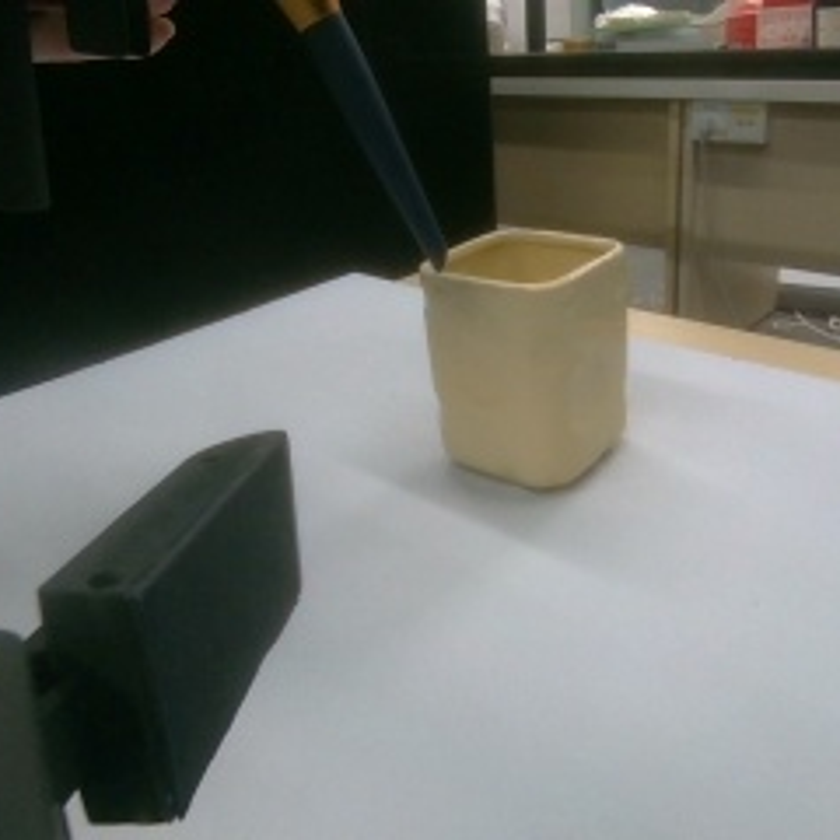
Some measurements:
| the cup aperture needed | 3.7 inches |
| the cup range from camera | 13.3 inches |
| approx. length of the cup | 5.3 inches |
